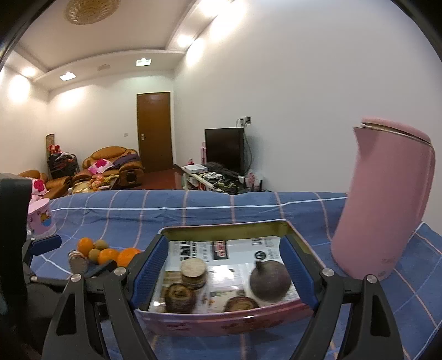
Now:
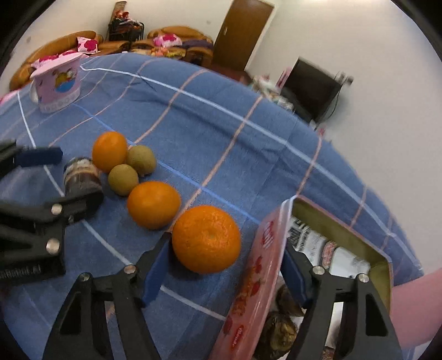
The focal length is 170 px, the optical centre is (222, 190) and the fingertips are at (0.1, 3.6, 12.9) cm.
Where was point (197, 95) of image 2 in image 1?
[118, 207]
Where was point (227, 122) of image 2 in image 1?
[135, 214]
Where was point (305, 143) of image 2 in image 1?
[176, 201]
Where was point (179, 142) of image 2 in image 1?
[118, 234]
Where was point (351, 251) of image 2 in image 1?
[245, 237]
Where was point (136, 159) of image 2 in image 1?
[98, 245]
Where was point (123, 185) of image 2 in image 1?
[95, 256]
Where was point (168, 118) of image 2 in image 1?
[109, 225]
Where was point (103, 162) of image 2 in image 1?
[84, 250]
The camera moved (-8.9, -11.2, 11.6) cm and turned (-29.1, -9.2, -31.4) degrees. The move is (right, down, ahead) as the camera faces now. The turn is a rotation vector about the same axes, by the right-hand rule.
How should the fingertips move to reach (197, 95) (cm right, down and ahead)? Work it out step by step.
Match in image 1: (118, 207)
Lens distortion: too large to triangulate
Depth: about 17.7 cm
Right of the camera: about -2.9 cm
Down from the camera: about -11.1 cm
Offset = (right, down, depth) - fingertips = (-2.9, -11.1, 17.7) - (0.1, 3.6, 12.9) = (-3.0, -14.7, 4.8) cm
Between the fingers? no
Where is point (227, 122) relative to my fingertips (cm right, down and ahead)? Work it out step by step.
Match in image 1: (135, 214)
Lens distortion: too large to triangulate
Depth: about 17.5 cm
Right of the camera: about 0.6 cm
Down from the camera: about -7.4 cm
Offset = (right, down, depth) - fingertips = (0.6, -7.4, 17.5) - (0.1, 3.6, 12.9) = (0.5, -11.0, 4.6) cm
Between the fingers? no
